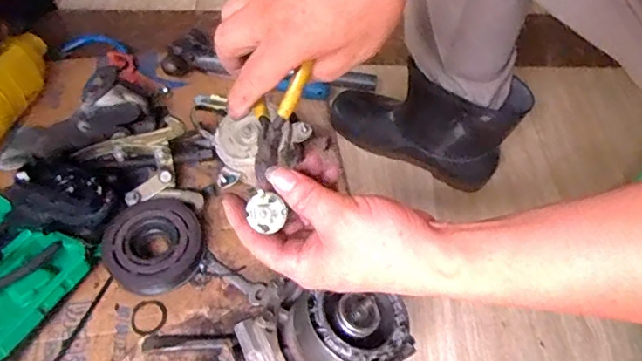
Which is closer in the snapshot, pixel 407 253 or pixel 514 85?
pixel 407 253

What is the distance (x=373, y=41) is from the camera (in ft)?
0.984

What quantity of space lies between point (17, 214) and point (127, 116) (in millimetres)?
182

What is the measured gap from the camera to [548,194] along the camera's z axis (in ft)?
2.319

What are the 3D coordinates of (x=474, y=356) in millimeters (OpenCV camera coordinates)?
(169, 194, 555)

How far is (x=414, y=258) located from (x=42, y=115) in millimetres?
699

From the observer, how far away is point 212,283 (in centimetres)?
59.3

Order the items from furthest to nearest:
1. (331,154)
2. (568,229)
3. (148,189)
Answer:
(331,154) → (148,189) → (568,229)

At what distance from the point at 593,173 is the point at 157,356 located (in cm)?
63.7

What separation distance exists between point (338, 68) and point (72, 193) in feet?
1.347

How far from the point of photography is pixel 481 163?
0.641 meters

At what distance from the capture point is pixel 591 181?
2.383 feet

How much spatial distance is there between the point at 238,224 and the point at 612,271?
220mm

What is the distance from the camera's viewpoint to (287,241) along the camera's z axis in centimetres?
33.2

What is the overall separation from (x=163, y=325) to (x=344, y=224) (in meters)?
0.351

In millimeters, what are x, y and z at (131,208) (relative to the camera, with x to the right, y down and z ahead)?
(-230, 34, 610)

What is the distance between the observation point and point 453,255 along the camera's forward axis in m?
0.291

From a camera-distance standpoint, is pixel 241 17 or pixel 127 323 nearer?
pixel 241 17

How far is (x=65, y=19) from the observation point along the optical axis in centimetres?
89.0

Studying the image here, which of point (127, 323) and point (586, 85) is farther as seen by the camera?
point (586, 85)

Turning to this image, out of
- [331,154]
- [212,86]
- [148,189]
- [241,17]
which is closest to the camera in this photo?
[241,17]

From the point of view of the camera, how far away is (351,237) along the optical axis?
0.297 m

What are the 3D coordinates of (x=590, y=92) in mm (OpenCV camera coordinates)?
(431, -140, 803)
